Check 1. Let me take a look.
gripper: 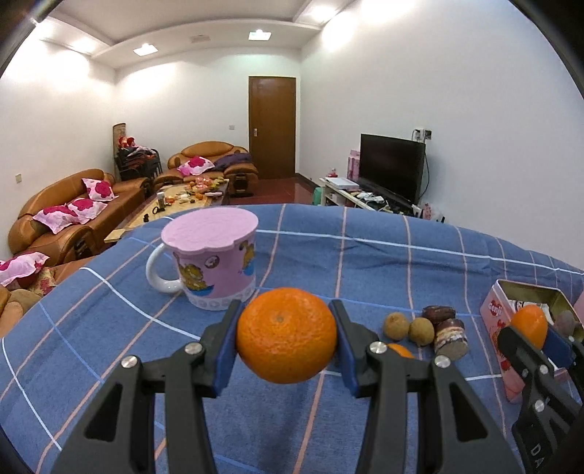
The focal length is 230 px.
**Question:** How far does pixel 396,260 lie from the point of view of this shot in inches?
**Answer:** approximately 10.3 inches

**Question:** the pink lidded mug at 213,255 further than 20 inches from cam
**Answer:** no

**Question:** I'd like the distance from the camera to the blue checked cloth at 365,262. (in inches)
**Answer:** approximately 10.6 inches

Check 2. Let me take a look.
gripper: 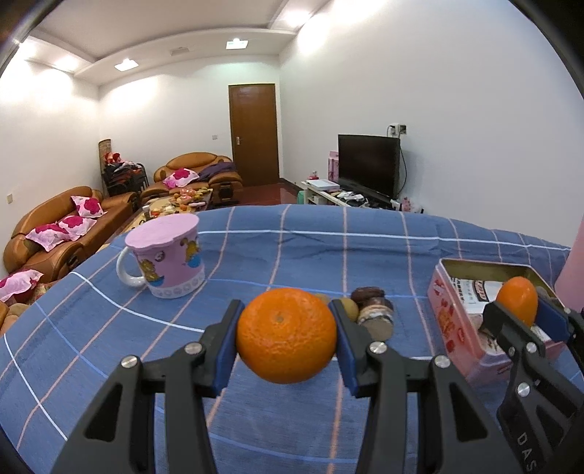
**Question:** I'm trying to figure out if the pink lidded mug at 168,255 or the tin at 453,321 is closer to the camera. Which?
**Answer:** the tin

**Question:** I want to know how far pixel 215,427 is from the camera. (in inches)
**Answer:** approximately 4.6 inches

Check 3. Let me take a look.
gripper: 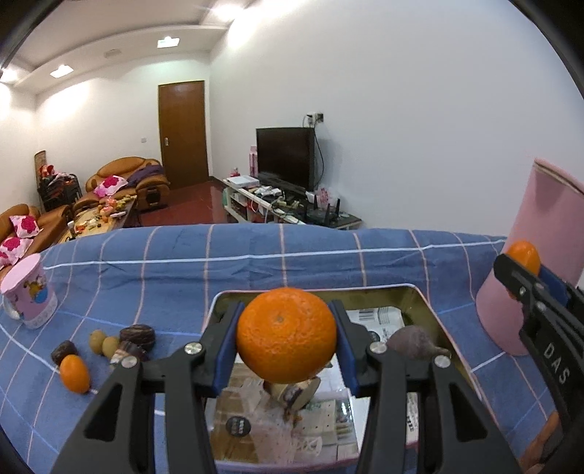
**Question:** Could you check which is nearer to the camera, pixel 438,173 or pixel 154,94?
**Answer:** pixel 438,173

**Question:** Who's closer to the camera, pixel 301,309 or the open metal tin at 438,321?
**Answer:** pixel 301,309

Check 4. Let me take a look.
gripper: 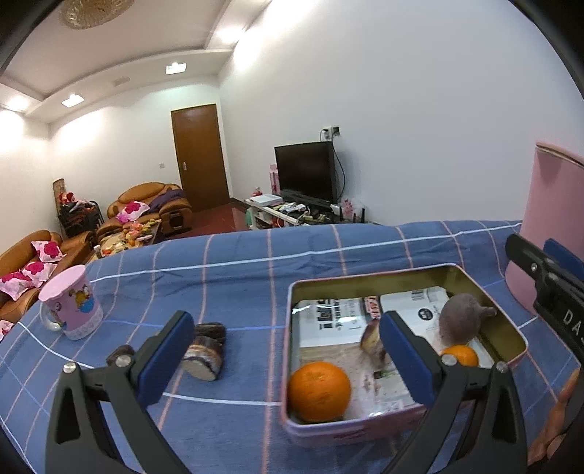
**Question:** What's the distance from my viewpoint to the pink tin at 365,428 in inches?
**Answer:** approximately 3.6 inches

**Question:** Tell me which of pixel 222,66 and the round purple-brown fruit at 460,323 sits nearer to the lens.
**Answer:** the round purple-brown fruit at 460,323

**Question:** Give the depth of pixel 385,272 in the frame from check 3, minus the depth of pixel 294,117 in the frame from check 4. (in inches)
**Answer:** -62.6 inches

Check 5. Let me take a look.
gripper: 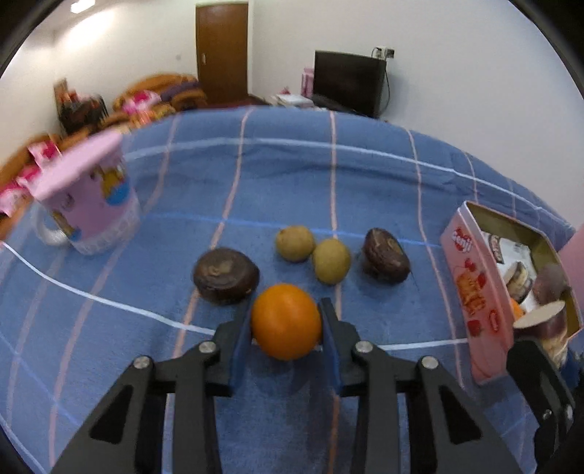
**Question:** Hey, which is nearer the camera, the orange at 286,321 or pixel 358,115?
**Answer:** the orange at 286,321

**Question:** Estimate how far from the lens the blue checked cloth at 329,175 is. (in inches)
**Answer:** approximately 7.8 inches

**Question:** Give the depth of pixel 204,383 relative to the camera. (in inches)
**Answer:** approximately 2.4 inches

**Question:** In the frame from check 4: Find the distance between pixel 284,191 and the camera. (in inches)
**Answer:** approximately 81.9 inches

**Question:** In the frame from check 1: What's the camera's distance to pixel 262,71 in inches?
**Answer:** approximately 125.6 inches

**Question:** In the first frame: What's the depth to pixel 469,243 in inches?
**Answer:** approximately 9.6 inches

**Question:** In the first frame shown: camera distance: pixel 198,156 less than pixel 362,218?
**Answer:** no

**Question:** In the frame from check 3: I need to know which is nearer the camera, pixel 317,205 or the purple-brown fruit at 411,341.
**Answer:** the purple-brown fruit at 411,341

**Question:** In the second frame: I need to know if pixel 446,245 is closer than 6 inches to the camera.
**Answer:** no

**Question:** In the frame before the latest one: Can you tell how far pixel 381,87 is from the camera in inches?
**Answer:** approximately 38.2 inches

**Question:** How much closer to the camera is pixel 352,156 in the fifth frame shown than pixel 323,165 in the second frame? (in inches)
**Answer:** 97.1 inches

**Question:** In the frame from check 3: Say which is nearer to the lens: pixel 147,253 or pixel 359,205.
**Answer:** pixel 147,253

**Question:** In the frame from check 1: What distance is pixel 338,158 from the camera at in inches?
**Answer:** approximately 103.7 inches

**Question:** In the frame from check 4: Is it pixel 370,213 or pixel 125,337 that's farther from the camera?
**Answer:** pixel 370,213

